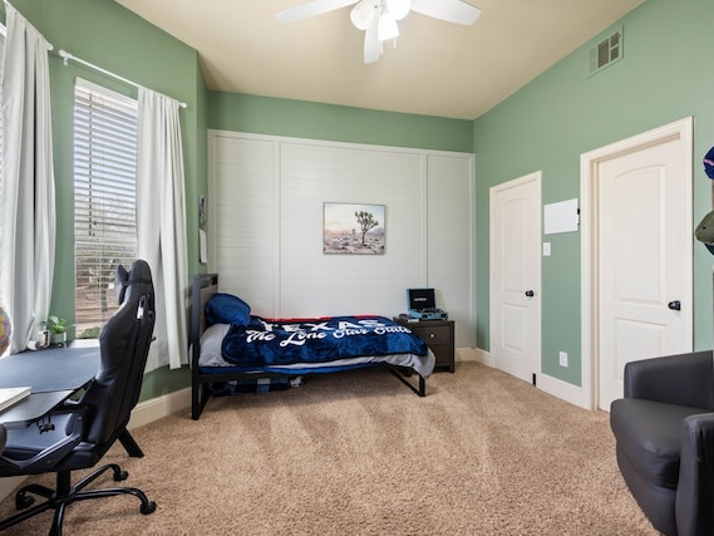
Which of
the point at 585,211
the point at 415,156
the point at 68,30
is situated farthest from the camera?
the point at 415,156

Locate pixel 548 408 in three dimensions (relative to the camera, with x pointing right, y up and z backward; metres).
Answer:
(1.56, -1.14, -2.81)

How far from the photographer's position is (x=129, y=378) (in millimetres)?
1449

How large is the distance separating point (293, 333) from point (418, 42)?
258 centimetres

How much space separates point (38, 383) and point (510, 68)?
396cm

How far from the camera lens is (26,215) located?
1.78 m

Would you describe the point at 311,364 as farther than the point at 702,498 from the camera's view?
Yes

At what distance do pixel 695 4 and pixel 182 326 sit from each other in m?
4.05

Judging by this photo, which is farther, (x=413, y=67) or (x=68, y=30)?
(x=413, y=67)

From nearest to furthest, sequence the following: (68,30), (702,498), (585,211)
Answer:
(702,498)
(68,30)
(585,211)

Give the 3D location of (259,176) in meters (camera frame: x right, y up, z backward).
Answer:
(-1.05, 0.98, -3.59)

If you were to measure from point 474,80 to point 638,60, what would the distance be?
129cm

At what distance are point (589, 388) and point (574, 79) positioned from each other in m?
2.56

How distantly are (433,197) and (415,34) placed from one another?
1.83m

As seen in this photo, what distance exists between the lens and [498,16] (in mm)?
2462

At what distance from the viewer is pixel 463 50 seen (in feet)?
9.36

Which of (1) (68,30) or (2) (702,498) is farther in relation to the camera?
(1) (68,30)

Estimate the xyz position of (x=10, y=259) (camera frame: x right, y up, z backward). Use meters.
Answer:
(-1.79, 0.05, -1.69)

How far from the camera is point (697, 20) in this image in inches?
82.7

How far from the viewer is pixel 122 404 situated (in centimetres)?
144

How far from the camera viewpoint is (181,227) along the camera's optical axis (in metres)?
2.64

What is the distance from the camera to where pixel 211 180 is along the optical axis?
11.3ft

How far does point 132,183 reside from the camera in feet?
8.11
